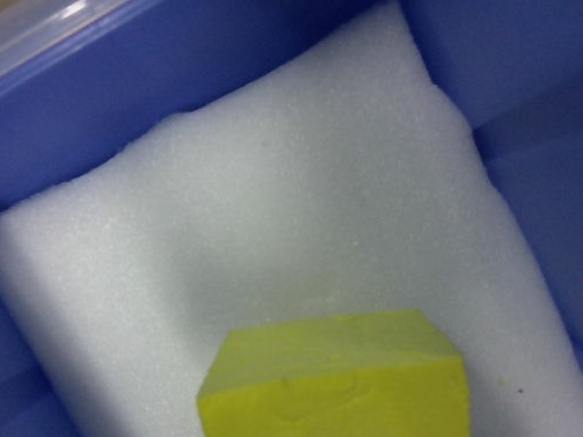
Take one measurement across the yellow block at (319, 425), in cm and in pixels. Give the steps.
Physical size ≈ 5.8 cm
Edge pixels: (203, 425), (469, 425)
Size in the image = 469 - 203 = 266 px
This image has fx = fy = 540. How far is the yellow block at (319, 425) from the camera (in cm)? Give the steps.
Depth = focal length * physical size / size in the image = 540 * 5.8 / 266 = 11.8 cm
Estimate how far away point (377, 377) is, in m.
0.116
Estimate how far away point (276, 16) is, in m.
0.165
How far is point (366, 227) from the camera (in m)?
0.186
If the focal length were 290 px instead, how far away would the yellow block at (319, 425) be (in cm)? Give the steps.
Depth = focal length * physical size / size in the image = 290 * 5.8 / 266 = 6.3 cm
